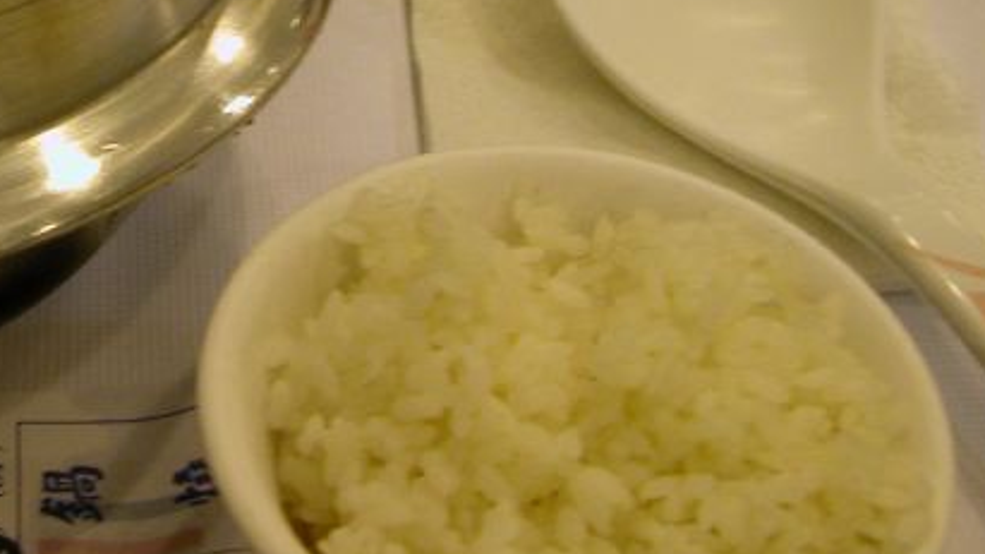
<question>From where this photo was taken, how far away is the steamed white rice at [588, 442]? Answer in a sentence.</question>
<answer>Its depth is about 38.8 cm.</answer>
<question>From where this photo was taken, how far away is the surface at [559, 298]? Answer in a sentence.</question>
<answer>Its depth is about 40.4 cm.</answer>
<question>From where this photo was taken, how far away is the surface at [125, 341]? Answer in a sentence.</question>
<answer>Its depth is about 44.8 cm.</answer>
<question>From where this photo was taken, how far away is the surface at [240, 348]? Answer in a sentence.</question>
<answer>Its depth is about 39.5 cm.</answer>
<question>From where this photo was taken, how far away is the surface at [121, 178]? Answer in a sentence.</question>
<answer>Its depth is about 39.4 cm.</answer>
<question>I want to know how far the surface at [240, 348] is from the steamed white rice at [588, 442]. Answer in a sentence.</question>
<answer>The distance is about 5.8 cm.</answer>
